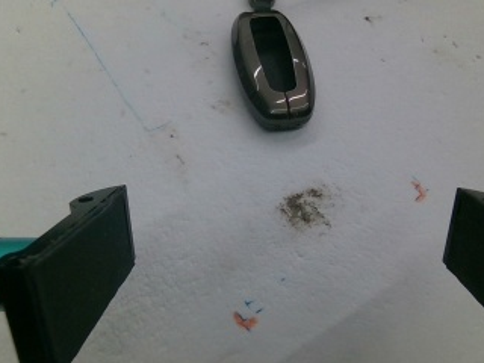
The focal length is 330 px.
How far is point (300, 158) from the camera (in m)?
0.16
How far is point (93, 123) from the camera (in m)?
0.17
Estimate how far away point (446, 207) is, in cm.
15.2
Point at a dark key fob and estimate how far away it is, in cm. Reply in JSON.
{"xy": [274, 70], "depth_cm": 17.4}
